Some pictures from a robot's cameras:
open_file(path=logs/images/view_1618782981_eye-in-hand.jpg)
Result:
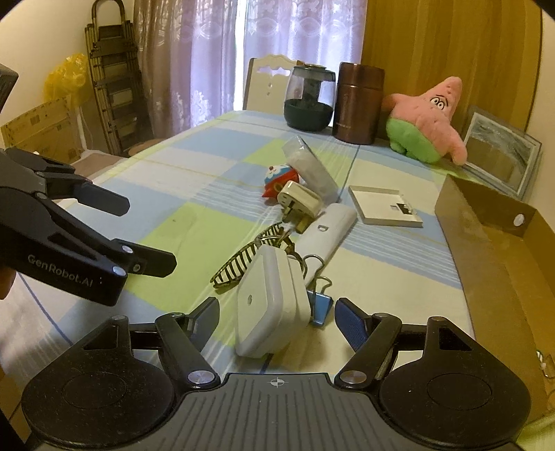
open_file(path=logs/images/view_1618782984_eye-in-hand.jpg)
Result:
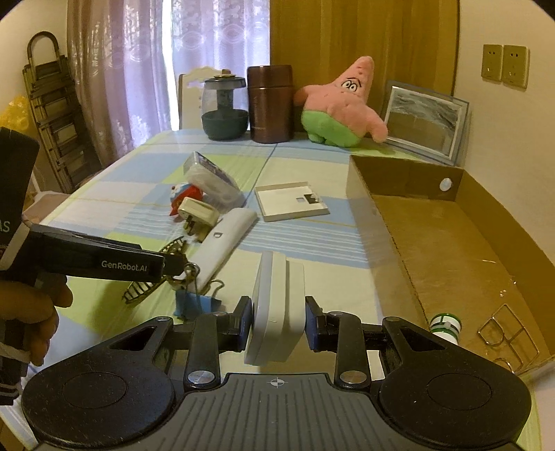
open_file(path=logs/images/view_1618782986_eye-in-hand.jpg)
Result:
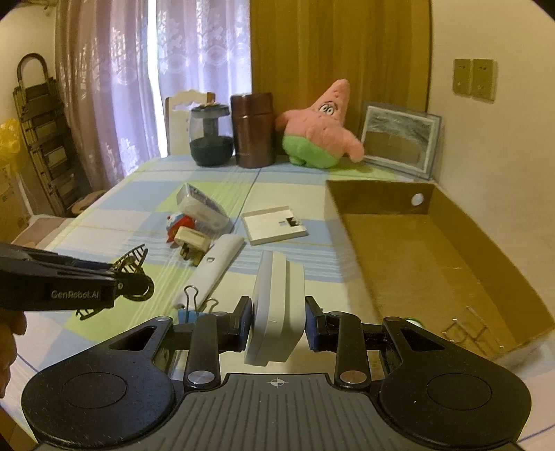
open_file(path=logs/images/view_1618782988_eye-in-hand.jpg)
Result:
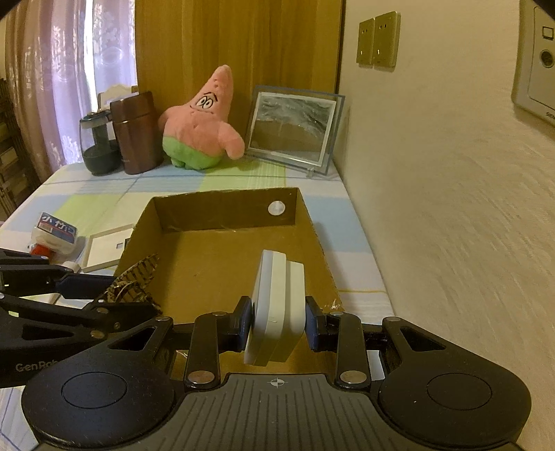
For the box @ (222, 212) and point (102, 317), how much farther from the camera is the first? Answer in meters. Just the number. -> 0.255
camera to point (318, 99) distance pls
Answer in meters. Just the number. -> 0.471
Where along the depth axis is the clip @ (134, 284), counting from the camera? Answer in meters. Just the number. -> 0.157
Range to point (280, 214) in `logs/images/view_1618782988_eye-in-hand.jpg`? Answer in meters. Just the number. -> 0.377
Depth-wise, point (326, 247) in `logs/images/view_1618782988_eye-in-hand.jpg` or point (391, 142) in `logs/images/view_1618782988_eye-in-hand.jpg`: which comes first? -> point (391, 142) in `logs/images/view_1618782988_eye-in-hand.jpg`
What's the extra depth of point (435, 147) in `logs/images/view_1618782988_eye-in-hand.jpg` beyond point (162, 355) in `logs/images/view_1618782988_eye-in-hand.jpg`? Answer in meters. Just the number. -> 0.130
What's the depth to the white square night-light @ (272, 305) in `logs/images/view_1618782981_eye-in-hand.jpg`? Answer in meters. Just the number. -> 0.137
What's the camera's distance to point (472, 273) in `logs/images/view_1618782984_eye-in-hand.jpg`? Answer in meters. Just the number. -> 0.243
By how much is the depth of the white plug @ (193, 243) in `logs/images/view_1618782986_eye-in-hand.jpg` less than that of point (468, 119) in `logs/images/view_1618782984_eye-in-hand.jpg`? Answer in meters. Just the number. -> 0.106
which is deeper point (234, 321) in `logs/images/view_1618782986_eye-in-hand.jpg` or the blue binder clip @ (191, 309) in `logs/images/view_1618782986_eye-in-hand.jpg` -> blue binder clip @ (191, 309) in `logs/images/view_1618782986_eye-in-hand.jpg`
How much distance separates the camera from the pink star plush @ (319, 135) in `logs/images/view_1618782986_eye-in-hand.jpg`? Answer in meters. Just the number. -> 0.552
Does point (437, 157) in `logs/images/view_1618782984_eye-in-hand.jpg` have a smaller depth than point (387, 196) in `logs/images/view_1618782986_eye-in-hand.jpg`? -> No.
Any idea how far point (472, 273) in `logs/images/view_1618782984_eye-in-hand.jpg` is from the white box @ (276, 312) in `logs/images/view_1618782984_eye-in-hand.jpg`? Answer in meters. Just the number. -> 0.266
